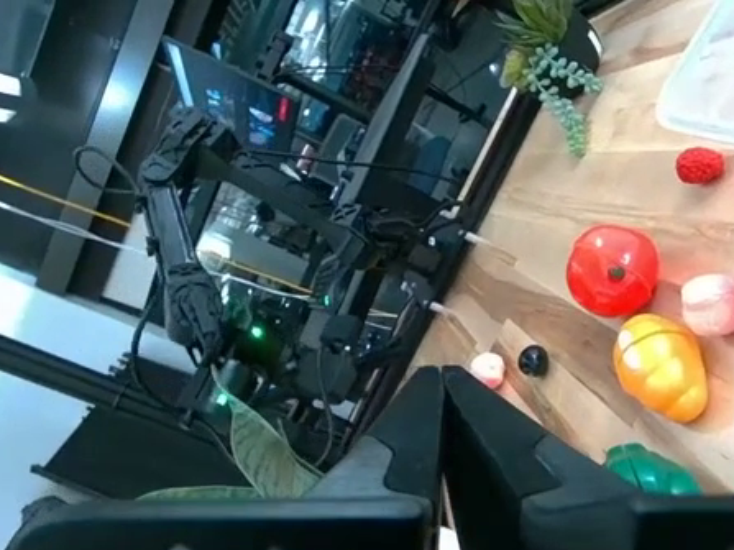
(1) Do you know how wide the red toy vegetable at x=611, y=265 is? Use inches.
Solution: 2.2
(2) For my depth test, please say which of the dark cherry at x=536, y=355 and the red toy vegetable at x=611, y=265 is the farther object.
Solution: dark cherry
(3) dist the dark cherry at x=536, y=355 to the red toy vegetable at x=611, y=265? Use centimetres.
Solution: 11.5
